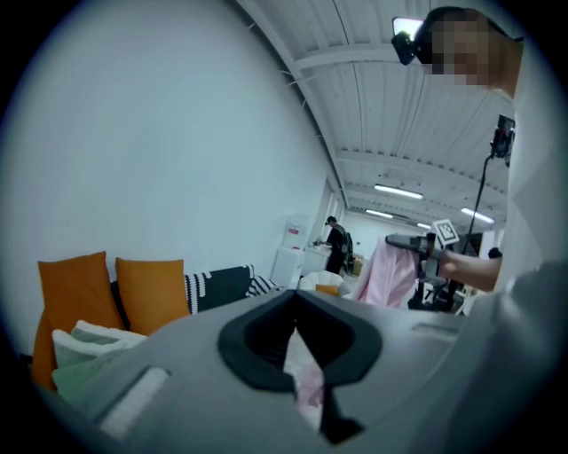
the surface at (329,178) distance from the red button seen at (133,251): not in this picture
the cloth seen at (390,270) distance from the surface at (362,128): 8ft
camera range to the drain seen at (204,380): not in this picture
